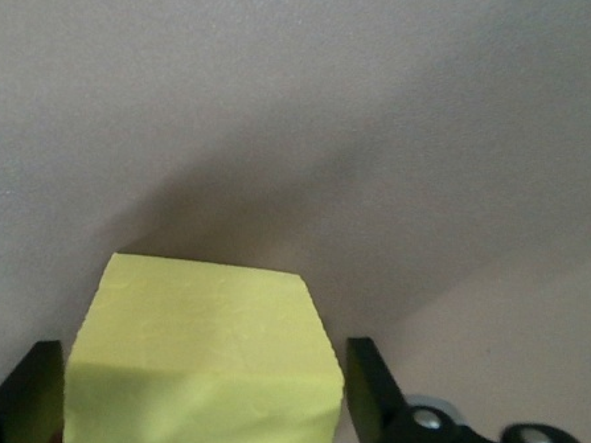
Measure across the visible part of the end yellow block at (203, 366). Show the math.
Physical size ≈ 6.1 cm
Opposite edges: (68, 366), (337, 366)
Size in pixels = 337 − 68 = 269 px
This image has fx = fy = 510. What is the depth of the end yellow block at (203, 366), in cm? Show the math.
Distance from the camera = focal length × physical size ÷ size in pixels = 510 × 6.1 ÷ 269 = 11.6 cm
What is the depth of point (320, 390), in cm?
11.3
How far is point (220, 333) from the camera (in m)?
0.127
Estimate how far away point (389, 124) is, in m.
0.163
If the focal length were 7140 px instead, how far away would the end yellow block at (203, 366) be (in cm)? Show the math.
Distance from the camera = focal length × physical size ÷ size in pixels = 7140 × 6.1 ÷ 269 = 161.9 cm
